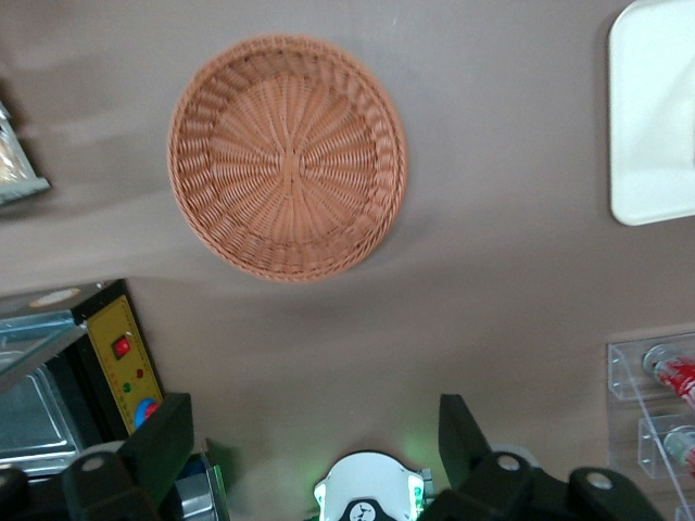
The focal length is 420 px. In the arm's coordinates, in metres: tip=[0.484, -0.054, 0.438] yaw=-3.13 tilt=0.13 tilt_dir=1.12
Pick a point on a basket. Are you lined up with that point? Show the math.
Basket: pixel (288, 154)
Spot straight below the gripper: (357, 217)
Error right in the picture ≈ -0.089 m
Error up in the picture ≈ 0.082 m
Picture right, in the arm's axes = (cos(yaw), sin(yaw)) = (cos(-3.13), sin(-3.13)) = (-1.000, -0.012)
Picture up, in the arm's axes = (-sin(yaw), cos(yaw)) = (0.012, -1.000)
Move = error right × picture right + error up × picture up = -0.089 × (-1.000, -0.012) + 0.082 × (0.012, -1.000) = (0.090, -0.081) m
Goal = tip + move = (0.484, -0.054) + (0.090, -0.081) = (0.574, -0.135) m
Length of the move = √(0.090² + (-0.081)²) = 0.121 m
Lined up (within 0.02 m)? 0.121 ≥ 0.02, so no
